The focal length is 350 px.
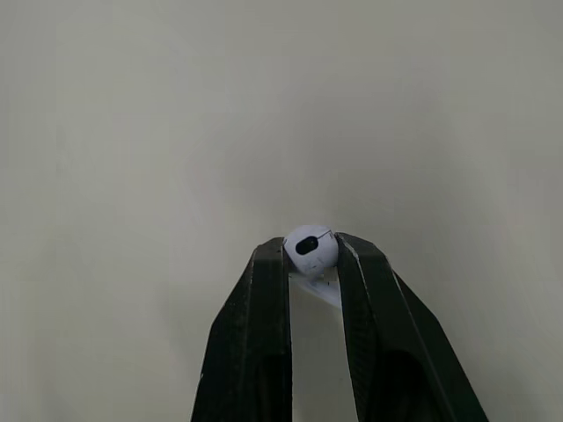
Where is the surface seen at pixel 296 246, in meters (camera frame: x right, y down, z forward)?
(0.004, 0.009, 0.091)

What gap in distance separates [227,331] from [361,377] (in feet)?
0.097

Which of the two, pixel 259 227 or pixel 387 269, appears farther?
pixel 259 227

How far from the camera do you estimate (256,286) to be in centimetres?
7.2

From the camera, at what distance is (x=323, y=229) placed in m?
0.093

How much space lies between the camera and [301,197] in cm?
11.0

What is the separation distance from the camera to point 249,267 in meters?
0.077

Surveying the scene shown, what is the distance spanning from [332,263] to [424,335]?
34 mm

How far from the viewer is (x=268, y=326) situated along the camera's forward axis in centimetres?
6.3

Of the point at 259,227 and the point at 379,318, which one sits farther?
the point at 259,227

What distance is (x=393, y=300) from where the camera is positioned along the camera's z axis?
67 mm

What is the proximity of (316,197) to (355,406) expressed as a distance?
0.195ft

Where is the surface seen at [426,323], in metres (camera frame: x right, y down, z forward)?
(0.027, 0.021, 0.064)

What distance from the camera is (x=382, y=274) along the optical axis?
0.073 meters

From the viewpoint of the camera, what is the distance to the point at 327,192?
0.362ft

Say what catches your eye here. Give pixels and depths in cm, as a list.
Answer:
- earbud [310,244]: 9.1 cm
